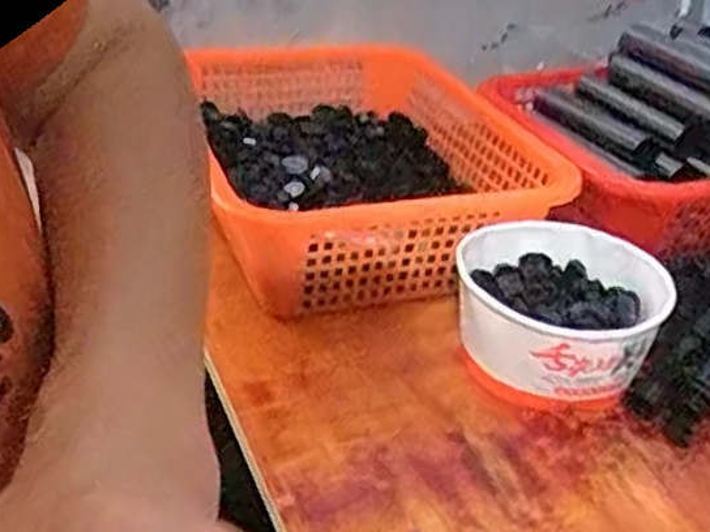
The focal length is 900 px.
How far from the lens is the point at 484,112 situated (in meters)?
0.716

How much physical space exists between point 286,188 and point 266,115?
6.17 inches

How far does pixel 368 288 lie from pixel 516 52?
0.416 metres

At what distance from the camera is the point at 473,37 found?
94.9cm

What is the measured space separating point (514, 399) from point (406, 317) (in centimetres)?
10.7

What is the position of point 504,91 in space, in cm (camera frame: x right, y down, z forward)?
(14.7, -17.1, 87.8)

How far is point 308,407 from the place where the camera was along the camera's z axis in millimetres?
517

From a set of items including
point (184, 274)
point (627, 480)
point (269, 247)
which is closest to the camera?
point (184, 274)

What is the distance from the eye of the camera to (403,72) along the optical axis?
2.725 ft

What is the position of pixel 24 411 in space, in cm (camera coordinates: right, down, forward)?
(-10.2, 4.5, 28.1)

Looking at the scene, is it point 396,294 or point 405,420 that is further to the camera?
point 396,294

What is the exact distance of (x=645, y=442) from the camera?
19.95 inches

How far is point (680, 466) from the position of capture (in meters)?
0.491

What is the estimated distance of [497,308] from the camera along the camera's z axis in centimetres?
50.3

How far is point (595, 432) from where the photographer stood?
51.0 centimetres

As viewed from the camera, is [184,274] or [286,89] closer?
[184,274]

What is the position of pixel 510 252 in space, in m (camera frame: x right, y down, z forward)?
(0.104, -0.009, 0.596)

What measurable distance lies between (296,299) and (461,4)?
1.673ft

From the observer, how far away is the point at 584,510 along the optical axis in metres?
0.460

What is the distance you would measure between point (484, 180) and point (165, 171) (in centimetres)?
40.7

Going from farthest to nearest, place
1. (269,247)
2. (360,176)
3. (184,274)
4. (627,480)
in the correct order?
(360,176) > (269,247) > (627,480) > (184,274)

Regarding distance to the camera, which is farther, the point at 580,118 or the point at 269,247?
the point at 580,118

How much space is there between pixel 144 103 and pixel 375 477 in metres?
0.227
